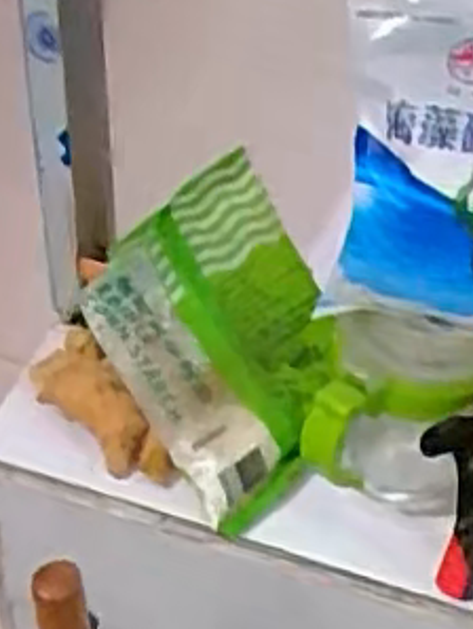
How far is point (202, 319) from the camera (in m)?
0.583
